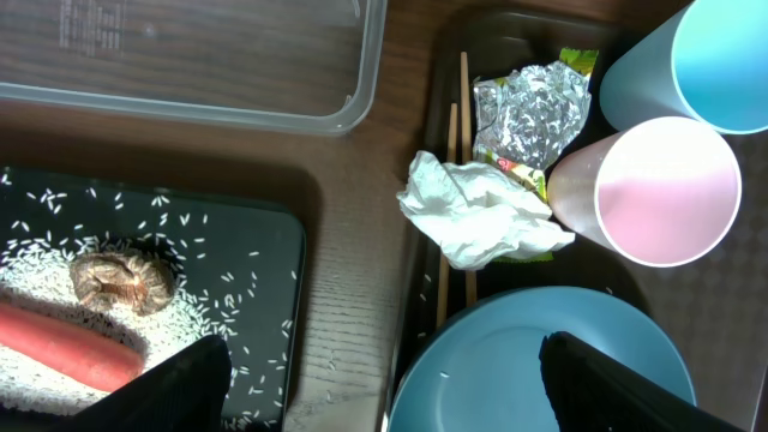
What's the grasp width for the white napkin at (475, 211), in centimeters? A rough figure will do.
6 cm
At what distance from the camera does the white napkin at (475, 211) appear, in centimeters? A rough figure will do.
24 cm
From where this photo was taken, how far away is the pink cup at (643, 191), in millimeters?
243 mm
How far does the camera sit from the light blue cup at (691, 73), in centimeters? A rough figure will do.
25 cm
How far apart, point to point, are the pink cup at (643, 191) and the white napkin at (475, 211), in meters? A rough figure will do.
0.11 m
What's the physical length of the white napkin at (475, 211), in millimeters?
97 mm
